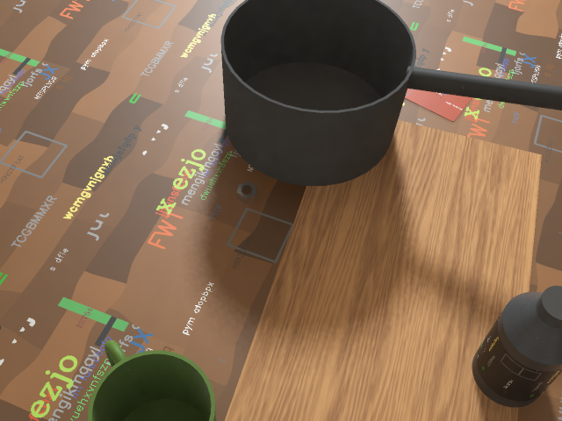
### Distance from camera: which is greater, the surface at (320, 164) or the pot near (332, 76)?
the pot near (332, 76)

### Along the viewing direction, how far away is the mug near (151, 388)? A rough figure will do.
roughly 23in

### From where this photo was taken, how far away is the nut near (247, 188)? A rough figure will do.
roughly 29in

